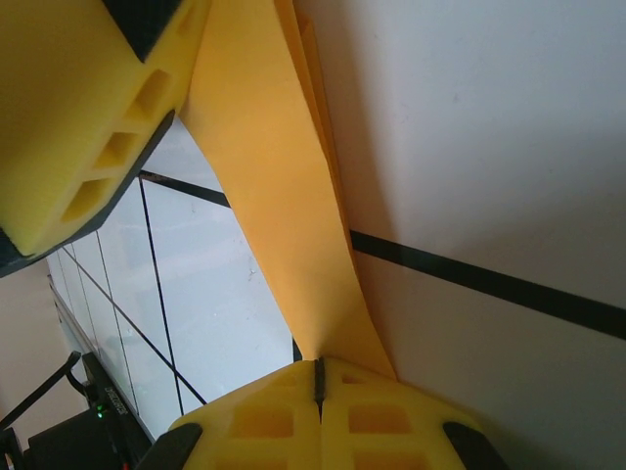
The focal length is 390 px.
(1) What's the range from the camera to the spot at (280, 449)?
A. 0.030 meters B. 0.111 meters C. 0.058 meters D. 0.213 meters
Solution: C. 0.058 meters
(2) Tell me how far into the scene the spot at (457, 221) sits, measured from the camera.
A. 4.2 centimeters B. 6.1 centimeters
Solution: B. 6.1 centimeters
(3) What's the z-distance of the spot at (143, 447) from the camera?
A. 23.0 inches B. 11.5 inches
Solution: B. 11.5 inches
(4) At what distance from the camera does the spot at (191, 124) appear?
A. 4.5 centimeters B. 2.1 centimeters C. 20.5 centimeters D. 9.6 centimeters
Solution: D. 9.6 centimeters
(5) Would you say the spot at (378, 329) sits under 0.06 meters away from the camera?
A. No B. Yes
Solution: A. No
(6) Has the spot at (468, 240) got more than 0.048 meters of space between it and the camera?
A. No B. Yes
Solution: B. Yes
